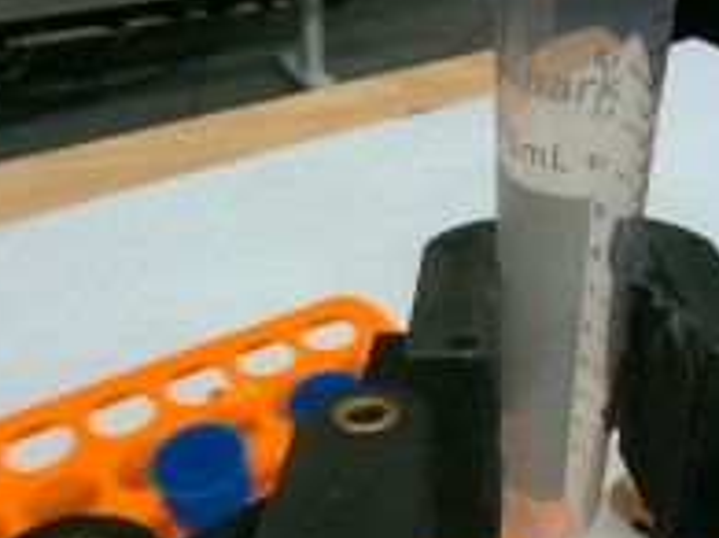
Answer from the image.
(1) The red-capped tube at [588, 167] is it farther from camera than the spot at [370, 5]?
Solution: nope
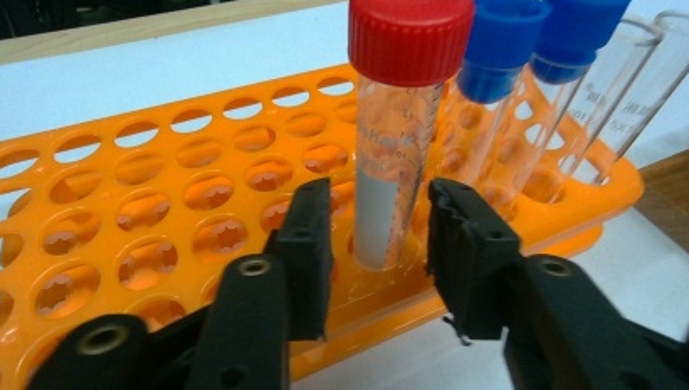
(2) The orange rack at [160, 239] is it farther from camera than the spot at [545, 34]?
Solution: yep
